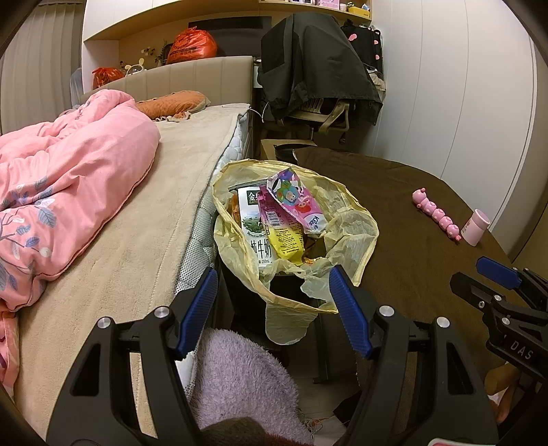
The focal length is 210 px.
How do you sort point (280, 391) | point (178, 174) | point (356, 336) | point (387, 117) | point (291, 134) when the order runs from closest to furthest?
1. point (356, 336)
2. point (280, 391)
3. point (178, 174)
4. point (387, 117)
5. point (291, 134)

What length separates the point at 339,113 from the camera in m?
1.041

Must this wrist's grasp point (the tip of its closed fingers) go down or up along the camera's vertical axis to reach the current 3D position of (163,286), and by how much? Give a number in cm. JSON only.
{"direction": "down", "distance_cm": 4.1}

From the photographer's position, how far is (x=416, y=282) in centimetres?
21.9

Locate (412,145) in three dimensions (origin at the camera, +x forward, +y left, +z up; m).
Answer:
(0.961, -0.821, 0.426)

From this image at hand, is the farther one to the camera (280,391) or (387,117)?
(387,117)

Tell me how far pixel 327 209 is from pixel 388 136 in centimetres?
125.5

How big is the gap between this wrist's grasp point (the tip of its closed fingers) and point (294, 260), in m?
0.166

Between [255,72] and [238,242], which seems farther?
[255,72]

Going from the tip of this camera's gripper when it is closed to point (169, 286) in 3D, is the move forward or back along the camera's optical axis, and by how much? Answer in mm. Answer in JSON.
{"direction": "forward", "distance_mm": 77}

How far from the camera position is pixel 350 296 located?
8.6 cm

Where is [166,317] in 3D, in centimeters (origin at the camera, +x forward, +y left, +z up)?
(6.7, 4.0, -3.8)

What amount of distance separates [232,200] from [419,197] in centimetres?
37.5

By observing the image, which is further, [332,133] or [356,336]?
[332,133]

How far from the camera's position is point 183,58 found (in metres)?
1.012

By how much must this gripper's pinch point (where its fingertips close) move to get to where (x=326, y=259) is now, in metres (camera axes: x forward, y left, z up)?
(0.136, -0.072, -0.019)

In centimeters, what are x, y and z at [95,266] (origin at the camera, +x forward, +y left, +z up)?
(20.9, 24.4, -6.5)

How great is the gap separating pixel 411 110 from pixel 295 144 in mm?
752

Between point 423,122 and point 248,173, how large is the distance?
106.1 cm

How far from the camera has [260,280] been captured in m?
0.238

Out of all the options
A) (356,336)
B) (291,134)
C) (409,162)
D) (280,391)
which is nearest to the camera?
(356,336)

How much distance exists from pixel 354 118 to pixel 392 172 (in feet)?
2.544

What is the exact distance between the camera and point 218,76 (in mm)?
1059

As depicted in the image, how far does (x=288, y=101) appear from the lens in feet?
3.342

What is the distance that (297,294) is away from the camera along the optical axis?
227 mm

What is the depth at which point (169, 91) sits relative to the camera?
1.080 meters

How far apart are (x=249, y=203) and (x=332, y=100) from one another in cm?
104.5
